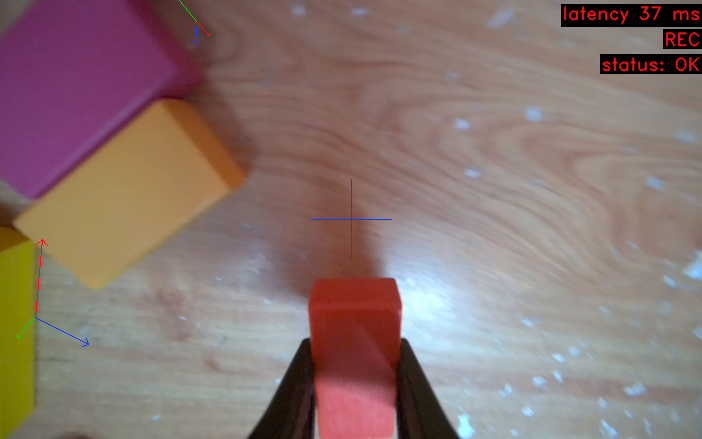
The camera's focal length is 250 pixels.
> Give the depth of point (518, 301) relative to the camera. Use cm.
Around 11.5 cm.
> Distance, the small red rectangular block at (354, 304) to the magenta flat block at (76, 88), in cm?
9.2 cm
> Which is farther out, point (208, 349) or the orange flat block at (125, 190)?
Point (208, 349).
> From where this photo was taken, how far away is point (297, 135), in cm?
Close to 8.5 cm.
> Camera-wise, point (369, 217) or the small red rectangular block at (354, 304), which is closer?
That's the small red rectangular block at (354, 304).
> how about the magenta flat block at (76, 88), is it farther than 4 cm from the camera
yes
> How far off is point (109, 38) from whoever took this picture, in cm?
Somewhere near 6.0 cm.
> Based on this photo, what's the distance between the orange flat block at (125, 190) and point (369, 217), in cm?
7.7 cm
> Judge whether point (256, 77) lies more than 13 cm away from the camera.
no
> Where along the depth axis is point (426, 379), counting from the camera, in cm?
About 7.3 cm.
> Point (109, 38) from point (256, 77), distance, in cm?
My estimate is 3.5 cm.
